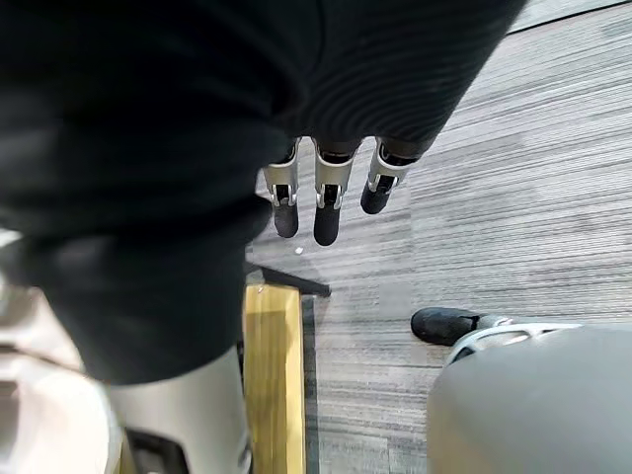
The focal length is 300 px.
In camera coordinates, the point at (338,360) has a depth of 0.607 metres.
distance from the point at (38,130) to the point at (394,96) is roughly 0.061 metres
Between the point at (528,137) and the point at (599,332), the distance is 0.549 metres.
From where the picture was taken, the point at (599,332) is about 0.116 metres away.
Of the point at (528,137) and the point at (38,130), nearest the camera position is the point at (38,130).
